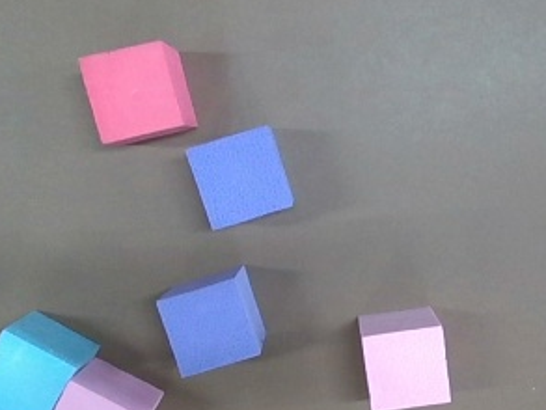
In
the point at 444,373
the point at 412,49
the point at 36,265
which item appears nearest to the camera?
the point at 444,373

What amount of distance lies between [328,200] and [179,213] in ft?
0.389

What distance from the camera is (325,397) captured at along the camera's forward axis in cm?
58.9

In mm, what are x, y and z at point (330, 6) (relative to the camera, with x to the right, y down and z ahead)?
(46, -151, 562)

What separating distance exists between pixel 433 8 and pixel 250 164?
18.9 cm

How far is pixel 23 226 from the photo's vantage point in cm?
60.0

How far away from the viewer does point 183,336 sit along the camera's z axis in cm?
53.5

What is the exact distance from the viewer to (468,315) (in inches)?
22.53

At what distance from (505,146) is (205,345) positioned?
0.913ft

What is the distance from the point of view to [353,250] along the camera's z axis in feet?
1.893

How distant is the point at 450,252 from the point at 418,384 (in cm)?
11.3

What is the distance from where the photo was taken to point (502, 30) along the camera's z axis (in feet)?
1.807

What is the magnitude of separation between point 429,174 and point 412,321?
118mm

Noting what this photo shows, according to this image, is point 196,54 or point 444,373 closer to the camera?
point 444,373

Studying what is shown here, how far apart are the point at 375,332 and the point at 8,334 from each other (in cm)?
26.7

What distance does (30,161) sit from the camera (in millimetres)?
594

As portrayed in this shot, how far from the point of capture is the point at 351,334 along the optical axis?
583mm

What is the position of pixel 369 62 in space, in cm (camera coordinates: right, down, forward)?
(7.6, -11.0, 56.3)

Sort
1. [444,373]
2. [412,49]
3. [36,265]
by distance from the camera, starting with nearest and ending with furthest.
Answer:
[444,373] → [412,49] → [36,265]

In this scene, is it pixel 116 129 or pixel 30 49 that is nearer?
pixel 116 129

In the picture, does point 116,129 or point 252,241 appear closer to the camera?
point 116,129

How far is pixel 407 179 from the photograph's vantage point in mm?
568

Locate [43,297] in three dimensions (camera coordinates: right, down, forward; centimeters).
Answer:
(-18.1, 7.5, 60.4)
